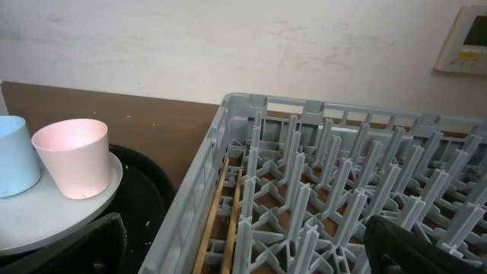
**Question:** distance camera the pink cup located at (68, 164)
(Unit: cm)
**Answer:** 27.4 cm.

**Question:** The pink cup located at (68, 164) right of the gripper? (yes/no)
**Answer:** No.

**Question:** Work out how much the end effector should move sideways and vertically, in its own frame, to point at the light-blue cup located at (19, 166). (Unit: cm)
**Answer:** 27.8 cm left / 8.9 cm down.

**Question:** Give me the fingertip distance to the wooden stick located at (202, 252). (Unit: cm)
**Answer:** 17.8 cm.

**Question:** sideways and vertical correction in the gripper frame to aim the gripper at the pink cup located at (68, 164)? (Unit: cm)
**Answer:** 19.4 cm left / 7.2 cm down.

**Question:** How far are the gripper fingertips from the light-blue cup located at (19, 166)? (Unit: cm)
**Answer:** 34.7 cm.

